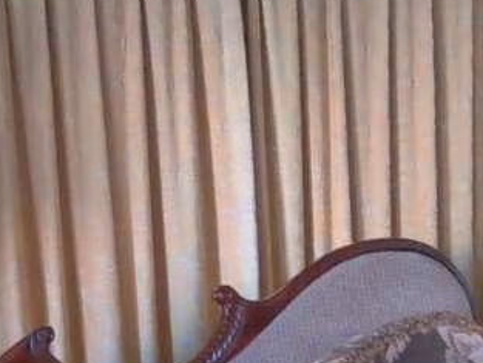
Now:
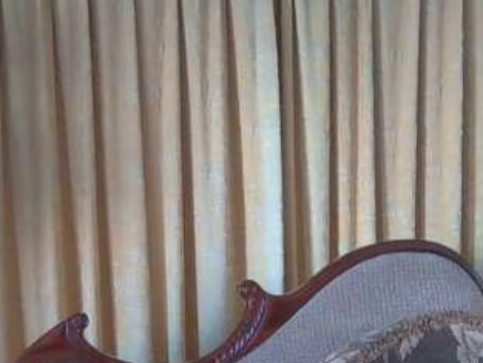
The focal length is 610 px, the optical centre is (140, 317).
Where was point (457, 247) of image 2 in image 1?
[435, 245]
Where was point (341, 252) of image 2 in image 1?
[317, 253]
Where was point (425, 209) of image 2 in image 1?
[400, 206]
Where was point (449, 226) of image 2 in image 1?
[425, 223]
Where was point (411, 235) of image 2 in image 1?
[387, 234]
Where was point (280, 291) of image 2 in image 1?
[256, 296]
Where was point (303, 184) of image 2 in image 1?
[275, 183]
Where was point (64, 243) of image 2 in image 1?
[26, 250]
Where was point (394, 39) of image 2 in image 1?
[363, 31]
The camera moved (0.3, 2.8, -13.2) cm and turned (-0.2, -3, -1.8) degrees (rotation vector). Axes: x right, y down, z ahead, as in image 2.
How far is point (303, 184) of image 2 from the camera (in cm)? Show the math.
Match in image 1: (275, 183)
Lens distortion: small
Without the rotation = (275, 183) rotated by (0.2, 3, 1.8) degrees = (313, 184)
Parallax in x = 313 - 303 = 10 px
Pixels from centre = 313 - 140 = 173 px
Depth = (focal length · move right - pixels from centre · move ahead) / parallax = (610 · 0.3 - 173 · (-13.2)) / 10 = (183 - (-2283.6)) / 10 = 2466.6 / 10 = 246.7 cm
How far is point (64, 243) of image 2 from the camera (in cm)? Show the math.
Match in image 1: (26, 250)
Lens distortion: small
Without the rotation = (26, 250) rotated by (0.2, 3, 1.8) degrees = (61, 245)
Parallax in x = 61 - 64 = -3 px, too small to triangulate
Depth by eye ≈ 245.5 cm
